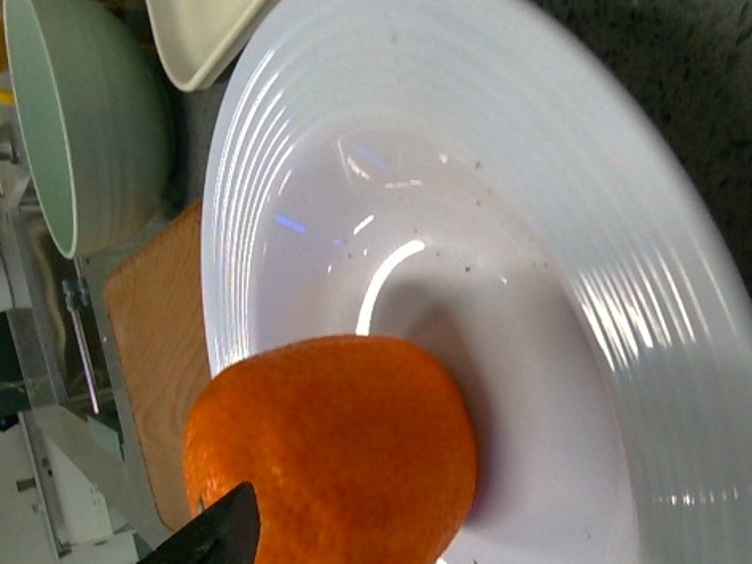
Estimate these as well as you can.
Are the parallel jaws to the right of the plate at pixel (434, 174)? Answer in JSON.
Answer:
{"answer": true}
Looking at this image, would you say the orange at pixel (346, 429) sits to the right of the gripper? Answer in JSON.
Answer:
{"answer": false}
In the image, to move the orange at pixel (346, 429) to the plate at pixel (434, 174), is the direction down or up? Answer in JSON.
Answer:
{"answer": "up"}
